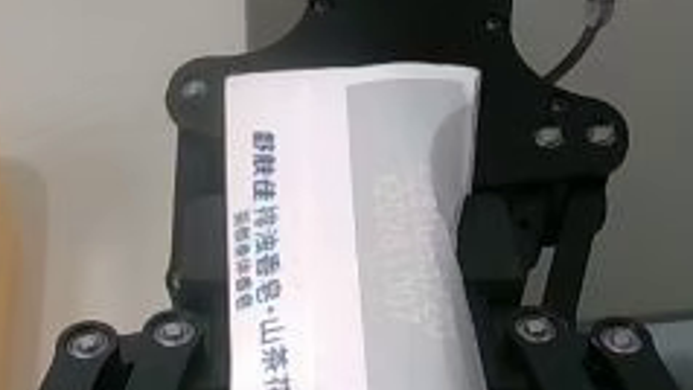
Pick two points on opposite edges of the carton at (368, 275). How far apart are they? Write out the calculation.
Real size ≈ 3.0 cm
Opposite edges: (229, 277), (462, 274)
Size in pixels = √((462 - 229)² + (277 - 274)²) = 233 px
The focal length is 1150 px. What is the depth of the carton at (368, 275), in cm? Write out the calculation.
Depth = focal length · real size / size in pixels = 1150 · 3.0 / 233 = 14.8 cm
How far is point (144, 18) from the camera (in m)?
0.694
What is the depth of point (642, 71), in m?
1.115
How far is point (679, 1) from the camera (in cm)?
106.1
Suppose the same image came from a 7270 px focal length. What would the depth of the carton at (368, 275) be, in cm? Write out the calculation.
Depth = focal length · real size / size in pixels = 7270 · 3.0 / 233 = 93.6 cm
